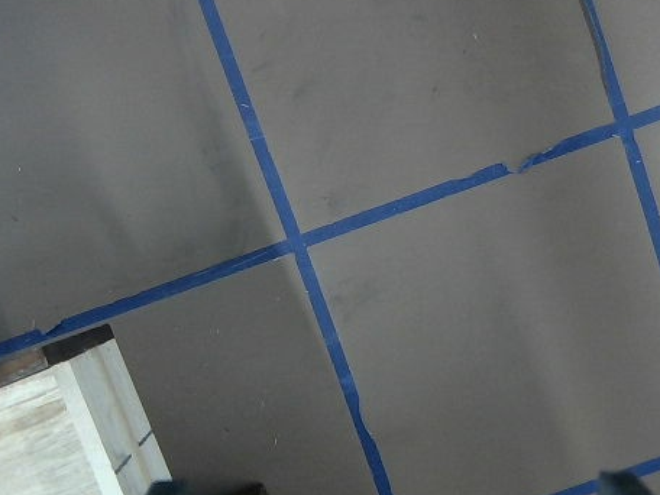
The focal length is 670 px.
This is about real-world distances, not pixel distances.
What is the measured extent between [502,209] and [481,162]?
0.035 metres

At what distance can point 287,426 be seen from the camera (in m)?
0.480

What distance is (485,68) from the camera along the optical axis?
1.487 feet

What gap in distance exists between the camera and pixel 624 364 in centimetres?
47.6

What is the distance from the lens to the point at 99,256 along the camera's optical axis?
18.34 inches

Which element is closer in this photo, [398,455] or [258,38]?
[258,38]

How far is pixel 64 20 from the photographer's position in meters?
0.448

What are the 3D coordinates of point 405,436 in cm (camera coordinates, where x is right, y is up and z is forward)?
(5.4, -13.5, 48.1)

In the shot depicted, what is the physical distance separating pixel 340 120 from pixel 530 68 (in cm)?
13.3

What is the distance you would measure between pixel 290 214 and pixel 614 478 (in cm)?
34.3

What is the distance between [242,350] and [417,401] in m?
0.129

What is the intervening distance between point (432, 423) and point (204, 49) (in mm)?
303

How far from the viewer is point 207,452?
481mm

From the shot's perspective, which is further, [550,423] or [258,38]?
[550,423]

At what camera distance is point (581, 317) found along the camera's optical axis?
0.472 metres

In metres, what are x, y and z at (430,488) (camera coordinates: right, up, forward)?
(0.073, -0.174, 0.485)

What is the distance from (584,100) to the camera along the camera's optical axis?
0.456 m

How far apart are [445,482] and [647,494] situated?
37.3 centimetres

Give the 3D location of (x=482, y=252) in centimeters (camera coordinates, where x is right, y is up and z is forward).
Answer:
(10.6, -0.4, 46.7)

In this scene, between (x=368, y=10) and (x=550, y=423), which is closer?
(x=368, y=10)

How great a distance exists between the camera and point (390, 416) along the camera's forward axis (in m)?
0.479
